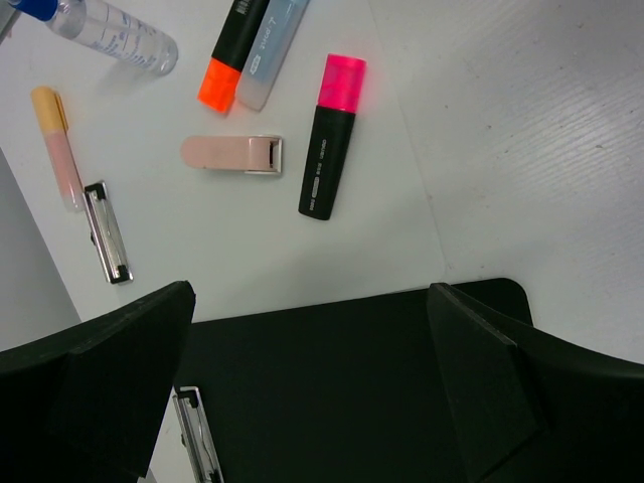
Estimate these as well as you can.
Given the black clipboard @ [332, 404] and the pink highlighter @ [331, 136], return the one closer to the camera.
The pink highlighter is the nearer one.
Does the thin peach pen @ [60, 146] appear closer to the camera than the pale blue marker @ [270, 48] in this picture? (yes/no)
No.
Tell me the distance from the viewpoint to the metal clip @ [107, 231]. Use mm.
Depth: 370 mm.
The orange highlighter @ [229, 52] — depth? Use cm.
Roughly 27.1 cm from the viewpoint.
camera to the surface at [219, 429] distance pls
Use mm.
Looks like 349 mm.
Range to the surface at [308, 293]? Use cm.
Close to 29.1 cm.
